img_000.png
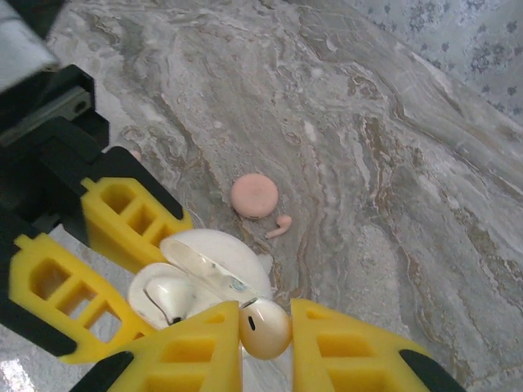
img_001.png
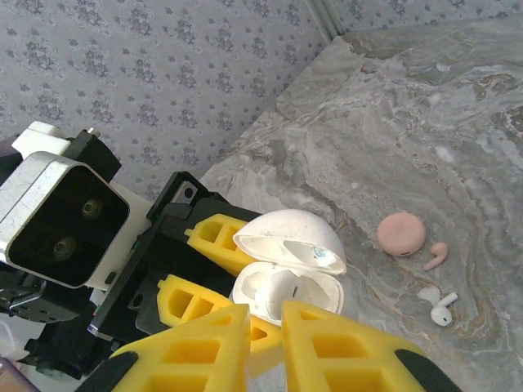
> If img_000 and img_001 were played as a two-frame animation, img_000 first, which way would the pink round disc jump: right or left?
right
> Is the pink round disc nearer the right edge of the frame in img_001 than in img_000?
yes
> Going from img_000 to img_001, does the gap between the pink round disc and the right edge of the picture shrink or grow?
shrink
